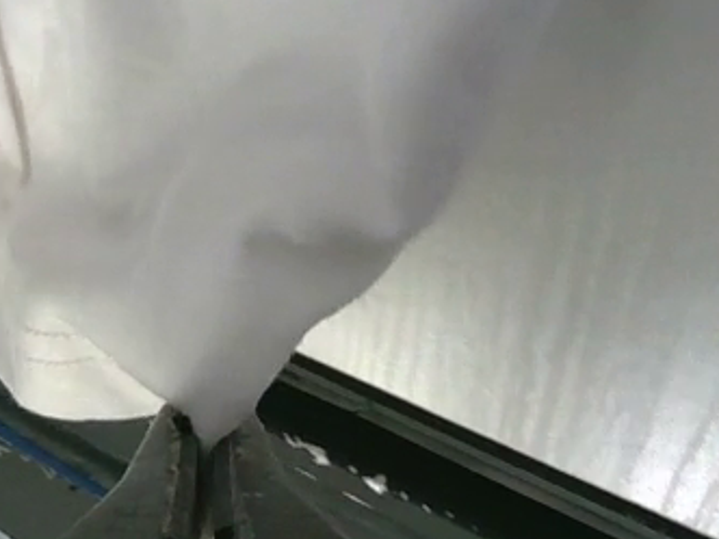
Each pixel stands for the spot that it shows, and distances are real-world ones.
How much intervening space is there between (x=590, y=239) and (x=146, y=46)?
0.270 ft

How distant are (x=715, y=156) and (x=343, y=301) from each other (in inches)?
2.59

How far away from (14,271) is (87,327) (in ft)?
0.085

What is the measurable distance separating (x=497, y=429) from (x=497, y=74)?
0.232 feet

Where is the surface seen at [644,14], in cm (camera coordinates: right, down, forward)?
(3.6, -3.3, 12.9)

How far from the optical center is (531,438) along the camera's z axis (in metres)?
0.178

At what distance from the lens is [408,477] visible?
20.1 cm

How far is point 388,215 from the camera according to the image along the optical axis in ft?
0.529

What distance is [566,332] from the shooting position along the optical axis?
6.37 inches

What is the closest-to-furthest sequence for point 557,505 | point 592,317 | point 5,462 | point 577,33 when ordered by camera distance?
1. point 577,33
2. point 592,317
3. point 557,505
4. point 5,462

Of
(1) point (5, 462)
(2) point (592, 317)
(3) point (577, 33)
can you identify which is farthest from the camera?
(1) point (5, 462)

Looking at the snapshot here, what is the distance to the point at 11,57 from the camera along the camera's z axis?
0.590 ft

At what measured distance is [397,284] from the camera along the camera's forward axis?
174mm

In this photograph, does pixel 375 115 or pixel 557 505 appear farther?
pixel 557 505

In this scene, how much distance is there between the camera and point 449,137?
151mm

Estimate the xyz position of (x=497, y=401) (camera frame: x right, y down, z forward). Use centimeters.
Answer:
(2.4, 2.4, 17.7)

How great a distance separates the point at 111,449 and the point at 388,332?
11.4 cm

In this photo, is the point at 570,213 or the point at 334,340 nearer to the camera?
the point at 570,213

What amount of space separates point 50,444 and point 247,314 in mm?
147

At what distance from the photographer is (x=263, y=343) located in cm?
14.8

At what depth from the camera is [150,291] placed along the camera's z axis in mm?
162

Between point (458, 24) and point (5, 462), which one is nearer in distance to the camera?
point (458, 24)

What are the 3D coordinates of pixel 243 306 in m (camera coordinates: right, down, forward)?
(-0.019, 0.006, 0.151)
